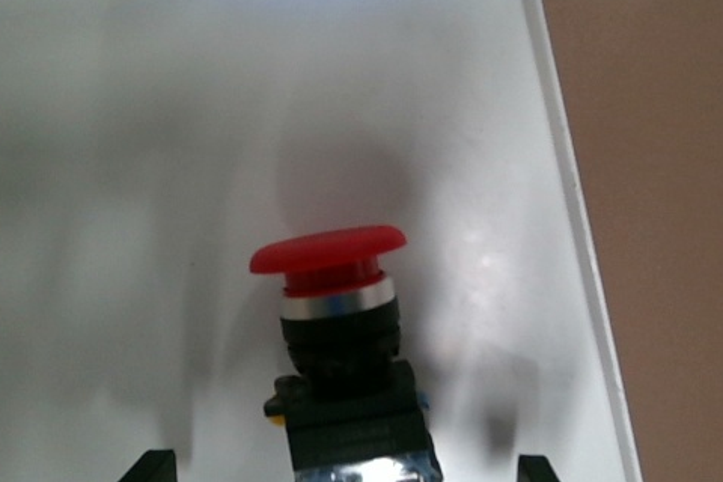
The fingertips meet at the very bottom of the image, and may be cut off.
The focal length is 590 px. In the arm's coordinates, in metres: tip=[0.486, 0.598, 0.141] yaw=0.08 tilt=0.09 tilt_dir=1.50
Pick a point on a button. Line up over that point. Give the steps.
Button: pixel (342, 390)
Going straight down, the gripper lands at: (352, 469)
Error right in the image ≈ -0.001 m
Error up in the image ≈ 0.028 m
Image right, in the arm's axes = (cos(yaw), sin(yaw)) = (cos(0.08), sin(0.08)) = (0.997, 0.080)
Image up, in the arm's axes = (-sin(yaw), cos(yaw)) = (-0.080, 0.997)
Move = error right × image right + error up × image up = -0.001 × (0.997, 0.080) + 0.028 × (-0.080, 0.997) = (-0.003, 0.028) m
Target = tip + move = (0.486, 0.598) + (-0.003, 0.028) = (0.483, 0.626) m
Distance to move = √((-0.003)² + 0.028²) = 0.028 m
Already lined up (within 0.02 m)? 0.028 ≥ 0.02, so no
